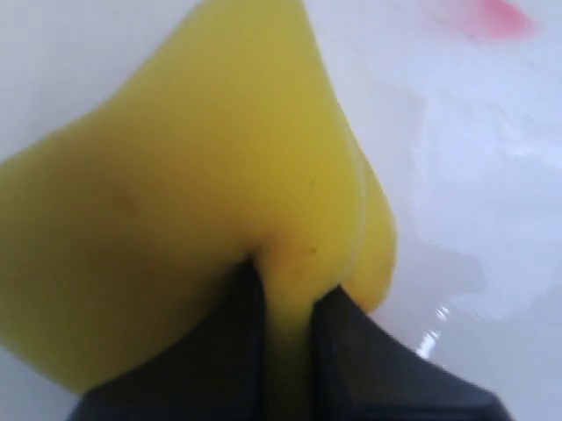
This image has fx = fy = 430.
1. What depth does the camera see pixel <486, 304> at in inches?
5.6 inches.
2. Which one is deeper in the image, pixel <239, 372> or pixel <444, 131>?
Pixel <444, 131>.
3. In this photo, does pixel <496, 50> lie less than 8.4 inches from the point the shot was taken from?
Yes.
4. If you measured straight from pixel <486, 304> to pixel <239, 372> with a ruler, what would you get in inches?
4.3 inches.
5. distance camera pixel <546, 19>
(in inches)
5.2 inches.
